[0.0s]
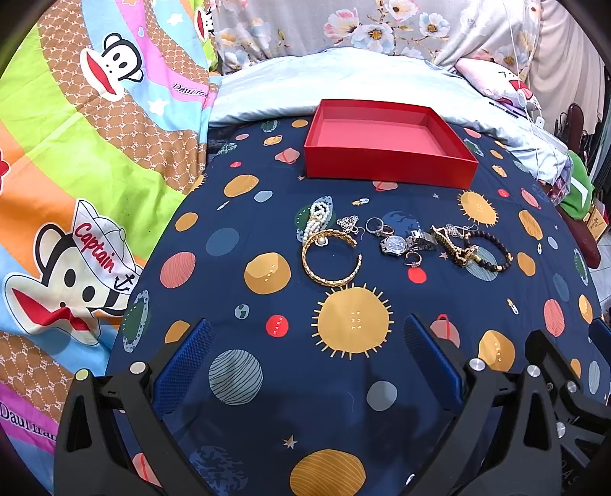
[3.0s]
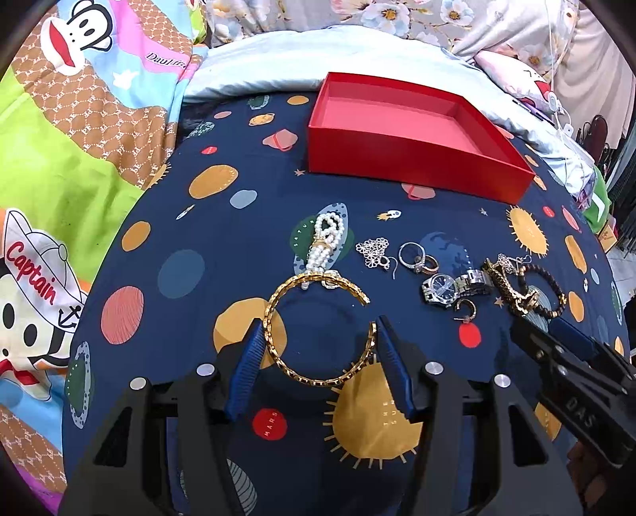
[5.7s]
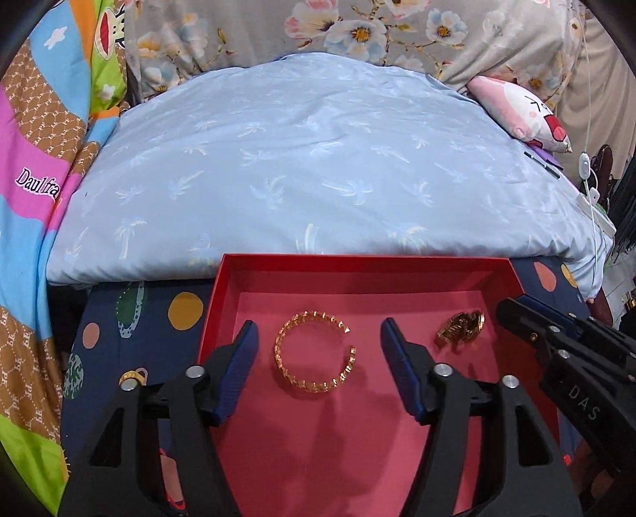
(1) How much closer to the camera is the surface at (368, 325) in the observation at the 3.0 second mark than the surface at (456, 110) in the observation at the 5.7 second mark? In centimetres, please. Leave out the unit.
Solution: 41.3
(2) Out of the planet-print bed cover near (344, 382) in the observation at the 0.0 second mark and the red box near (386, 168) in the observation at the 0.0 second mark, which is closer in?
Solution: planet-print bed cover
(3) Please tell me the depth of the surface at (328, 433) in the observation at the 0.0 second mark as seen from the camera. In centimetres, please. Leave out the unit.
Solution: 13.1
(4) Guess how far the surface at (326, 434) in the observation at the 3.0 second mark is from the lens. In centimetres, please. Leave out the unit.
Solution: 10.7
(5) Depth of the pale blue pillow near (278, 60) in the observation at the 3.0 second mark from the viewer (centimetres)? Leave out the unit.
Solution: 40.8
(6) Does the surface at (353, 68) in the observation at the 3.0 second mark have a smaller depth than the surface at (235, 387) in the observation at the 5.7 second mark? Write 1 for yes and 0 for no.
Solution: 0
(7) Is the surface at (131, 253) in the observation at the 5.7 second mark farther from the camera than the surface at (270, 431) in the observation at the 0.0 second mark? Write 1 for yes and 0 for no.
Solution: 1
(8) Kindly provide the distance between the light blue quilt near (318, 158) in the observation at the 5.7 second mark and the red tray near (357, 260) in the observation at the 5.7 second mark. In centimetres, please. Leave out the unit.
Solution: 15.6
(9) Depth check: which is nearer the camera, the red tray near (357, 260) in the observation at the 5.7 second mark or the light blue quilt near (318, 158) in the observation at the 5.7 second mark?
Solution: red tray
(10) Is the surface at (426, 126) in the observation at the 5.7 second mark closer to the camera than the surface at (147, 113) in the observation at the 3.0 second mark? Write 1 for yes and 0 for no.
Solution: 0
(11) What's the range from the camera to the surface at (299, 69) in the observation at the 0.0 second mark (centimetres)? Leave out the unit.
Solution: 75.0
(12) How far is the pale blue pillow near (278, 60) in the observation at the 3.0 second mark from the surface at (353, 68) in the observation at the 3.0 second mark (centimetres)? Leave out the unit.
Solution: 17.3
